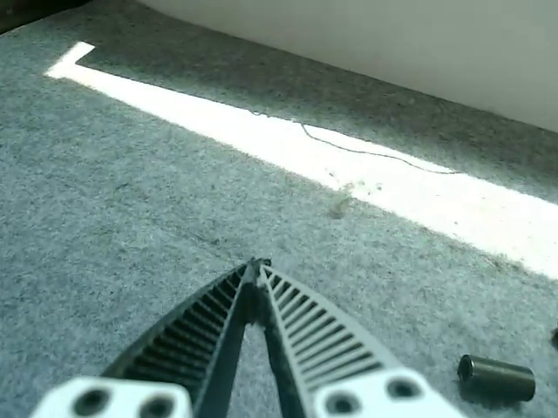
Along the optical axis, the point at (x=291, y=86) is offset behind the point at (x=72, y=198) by 0.14 m.
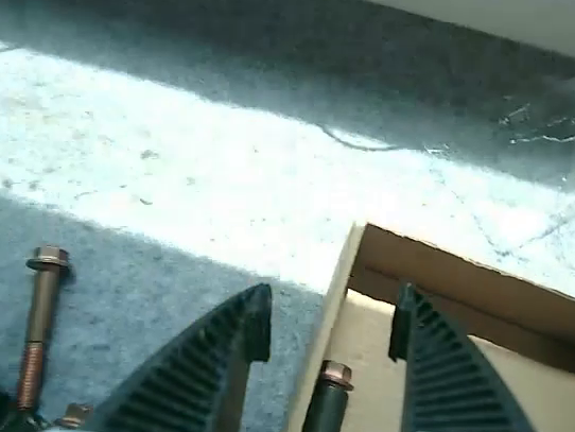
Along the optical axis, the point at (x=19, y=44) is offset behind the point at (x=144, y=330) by 0.07 m.
